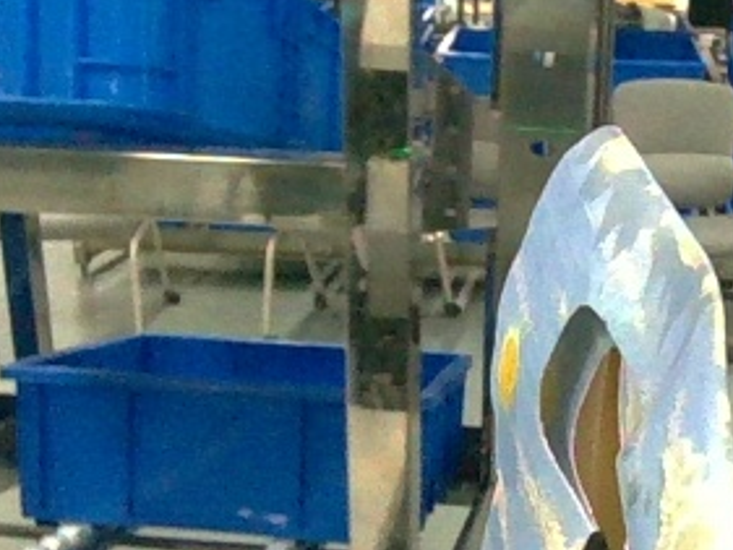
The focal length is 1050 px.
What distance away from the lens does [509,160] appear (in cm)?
60.2

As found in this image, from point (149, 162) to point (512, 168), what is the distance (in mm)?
202

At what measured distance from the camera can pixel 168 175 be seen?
60.4cm

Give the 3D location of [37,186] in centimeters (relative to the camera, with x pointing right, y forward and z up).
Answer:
(-17.9, 62.1, 4.9)

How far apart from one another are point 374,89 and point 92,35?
17.7cm

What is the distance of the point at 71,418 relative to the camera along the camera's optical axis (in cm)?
119.4

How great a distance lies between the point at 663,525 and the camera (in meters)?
0.075

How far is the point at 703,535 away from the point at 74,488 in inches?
47.45

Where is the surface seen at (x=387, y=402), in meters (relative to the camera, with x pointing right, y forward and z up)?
(0.013, 0.555, -0.068)

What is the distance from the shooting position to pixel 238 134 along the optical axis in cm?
73.1

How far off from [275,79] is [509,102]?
0.256 meters

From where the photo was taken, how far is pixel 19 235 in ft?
4.670

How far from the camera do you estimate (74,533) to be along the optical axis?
114.5 centimetres

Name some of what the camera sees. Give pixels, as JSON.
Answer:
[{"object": "flower gift bag", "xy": [619, 457]}]

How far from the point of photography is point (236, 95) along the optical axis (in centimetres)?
72.1
